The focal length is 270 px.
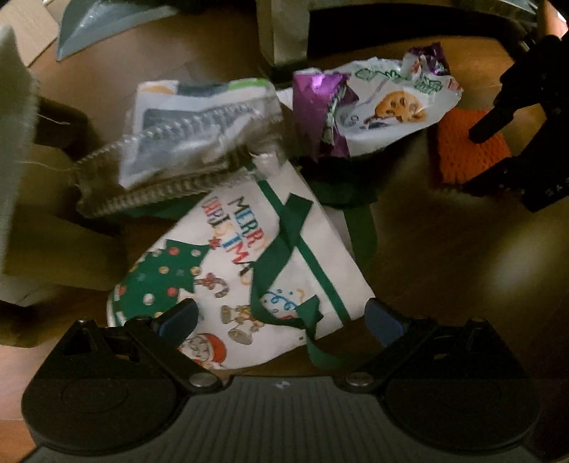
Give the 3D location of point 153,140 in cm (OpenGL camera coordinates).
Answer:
(-8.4, 6.2, -15.2)

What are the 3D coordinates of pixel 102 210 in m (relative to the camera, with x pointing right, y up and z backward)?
(-0.127, 0.018, -0.157)

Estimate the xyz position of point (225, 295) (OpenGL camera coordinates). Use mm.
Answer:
(-32, -33, -147)

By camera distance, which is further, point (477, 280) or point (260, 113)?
point (477, 280)

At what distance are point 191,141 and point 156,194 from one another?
4.1 centimetres

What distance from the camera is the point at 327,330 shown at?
0.517 ft

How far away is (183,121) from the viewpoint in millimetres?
151

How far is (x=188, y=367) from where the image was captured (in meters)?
0.07

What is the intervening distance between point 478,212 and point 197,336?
0.24 m

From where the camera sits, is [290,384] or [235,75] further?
[235,75]

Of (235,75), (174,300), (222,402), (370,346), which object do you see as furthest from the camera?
(235,75)

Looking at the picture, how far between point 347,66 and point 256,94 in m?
0.08

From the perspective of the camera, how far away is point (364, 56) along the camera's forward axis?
0.21 m

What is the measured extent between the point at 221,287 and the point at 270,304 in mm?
30

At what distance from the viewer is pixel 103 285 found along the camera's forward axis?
175mm

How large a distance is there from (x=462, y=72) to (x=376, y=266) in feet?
0.86

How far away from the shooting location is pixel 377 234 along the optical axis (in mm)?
189

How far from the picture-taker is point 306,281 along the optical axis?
155mm

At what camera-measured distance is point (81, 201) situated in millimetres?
151

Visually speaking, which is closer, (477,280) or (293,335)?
(293,335)

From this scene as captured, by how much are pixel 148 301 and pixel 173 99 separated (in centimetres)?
13.8

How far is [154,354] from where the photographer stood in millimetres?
68

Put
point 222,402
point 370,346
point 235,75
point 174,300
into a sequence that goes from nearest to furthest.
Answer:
point 222,402, point 174,300, point 370,346, point 235,75
